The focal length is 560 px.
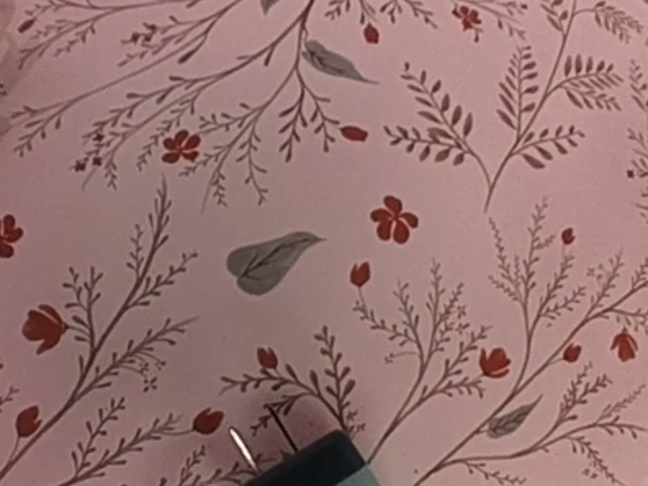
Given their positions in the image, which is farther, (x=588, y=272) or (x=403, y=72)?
(x=403, y=72)

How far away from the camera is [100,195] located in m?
0.189

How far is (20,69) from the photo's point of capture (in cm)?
20.5

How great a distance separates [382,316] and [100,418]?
9.8cm

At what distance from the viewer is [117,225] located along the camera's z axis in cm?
18.6

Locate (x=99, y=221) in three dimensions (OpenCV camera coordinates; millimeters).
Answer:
(-79, -8, 186)

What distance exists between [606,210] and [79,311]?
202 mm

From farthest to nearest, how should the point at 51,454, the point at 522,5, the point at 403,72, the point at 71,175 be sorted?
the point at 522,5 > the point at 403,72 > the point at 71,175 > the point at 51,454

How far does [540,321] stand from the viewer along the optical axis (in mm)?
188

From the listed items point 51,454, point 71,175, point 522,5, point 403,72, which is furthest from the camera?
point 522,5

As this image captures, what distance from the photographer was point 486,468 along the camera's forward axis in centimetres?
16.9

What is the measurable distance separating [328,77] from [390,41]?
34 millimetres

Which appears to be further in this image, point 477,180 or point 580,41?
point 580,41

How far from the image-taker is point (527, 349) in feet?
0.604

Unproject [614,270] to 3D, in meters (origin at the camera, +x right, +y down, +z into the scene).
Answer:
(0.113, 0.010, 0.198)

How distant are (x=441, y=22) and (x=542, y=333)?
137mm

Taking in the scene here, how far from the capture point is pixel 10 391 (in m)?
0.163

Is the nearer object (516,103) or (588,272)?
(588,272)

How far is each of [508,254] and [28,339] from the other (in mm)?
171

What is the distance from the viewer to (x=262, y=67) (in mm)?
213

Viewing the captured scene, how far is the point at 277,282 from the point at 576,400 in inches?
4.48

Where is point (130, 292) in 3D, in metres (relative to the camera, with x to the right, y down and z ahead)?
(-0.065, 0.016, 0.179)

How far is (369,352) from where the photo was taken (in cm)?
17.9
